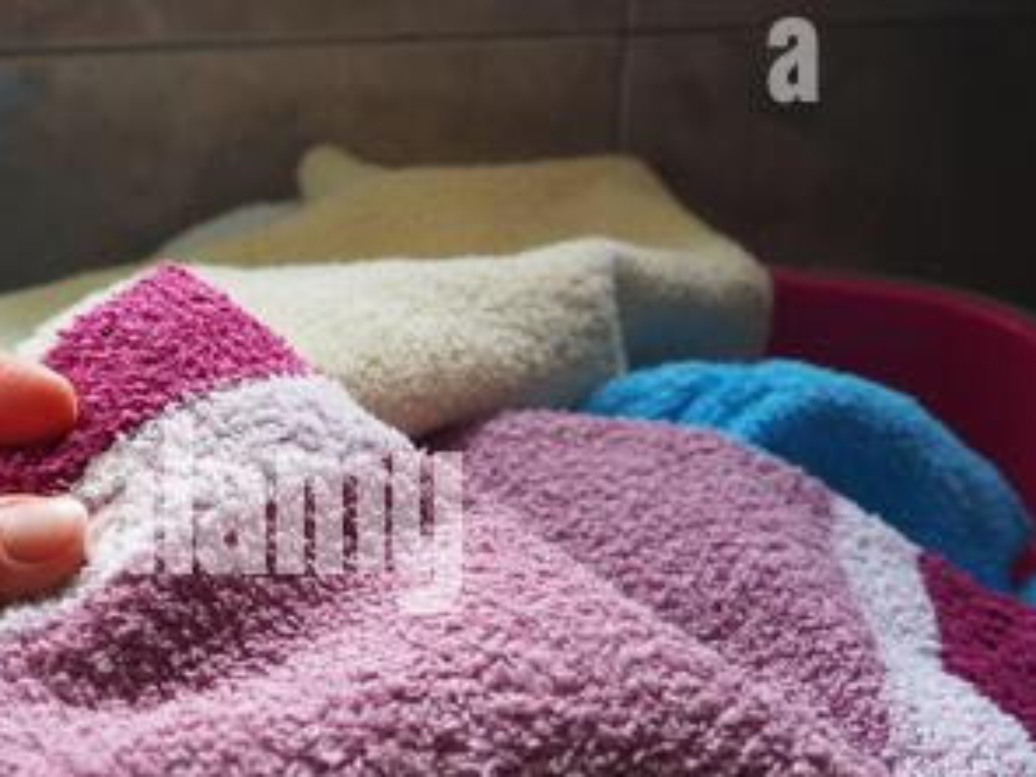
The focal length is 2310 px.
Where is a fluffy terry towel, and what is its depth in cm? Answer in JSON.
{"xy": [456, 281], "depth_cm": 71.2}
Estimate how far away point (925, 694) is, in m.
0.616
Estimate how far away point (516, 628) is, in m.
0.549
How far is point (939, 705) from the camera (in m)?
0.613
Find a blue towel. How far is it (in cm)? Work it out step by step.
Pixel: (845, 449)
Endpoints: (617, 379), (1030, 530)
Size in the image = sqrt((1030 - 617)^2 + (530 - 379)^2) = 440 px
Physical size ≈ 13.7 cm
Distance = focal length * physical size / size in the image = 2310 * 13.7 / 440 = 71.9 cm
